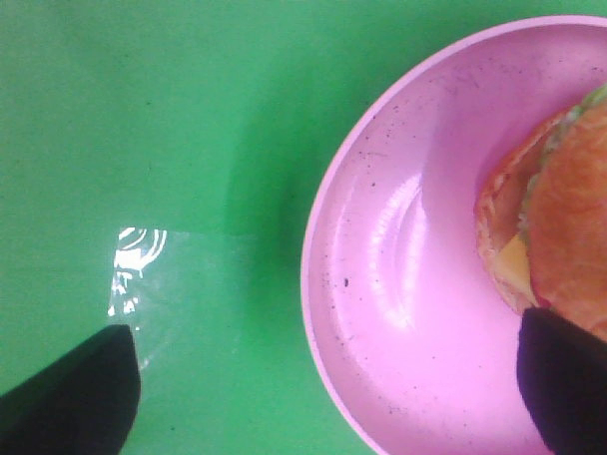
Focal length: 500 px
I want to touch the burger @ column 557, row 205. How should I move, in my own frame? Measure in centimetres. Answer in a sentence.

For the tool tip to get to the burger @ column 557, row 205, move it 7.2 cm to the right, 2.5 cm up and 5.6 cm forward.

Fingertips to the pink plate @ column 411, row 331: how far? Measure in centimetres. Reply in plain English.

Distance from the fingertips to the pink plate @ column 411, row 331: 11.8 cm.

